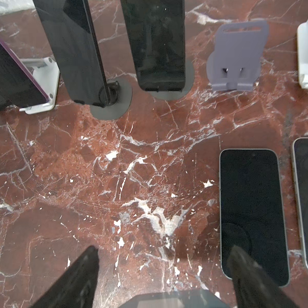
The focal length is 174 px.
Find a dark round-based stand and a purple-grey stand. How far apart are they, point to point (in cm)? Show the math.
Dark round-based stand: at (113, 109), depth: about 31.2 cm
Purple-grey stand: at (236, 53), depth: about 22.4 cm
Gap in the image plane: about 18.8 cm
Depth gap = 31.2 - 22.4 = 8.8 cm
Straight-line distance = sqrt(gap in the image plane^2 + depth gap^2) = sqrt(18.8^2 + 8.8^2) = 20.8 cm
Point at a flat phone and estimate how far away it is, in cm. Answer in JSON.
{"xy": [253, 213], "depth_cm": 21.2}
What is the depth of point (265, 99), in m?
0.258
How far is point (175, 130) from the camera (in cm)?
27.4
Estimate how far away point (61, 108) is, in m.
0.341
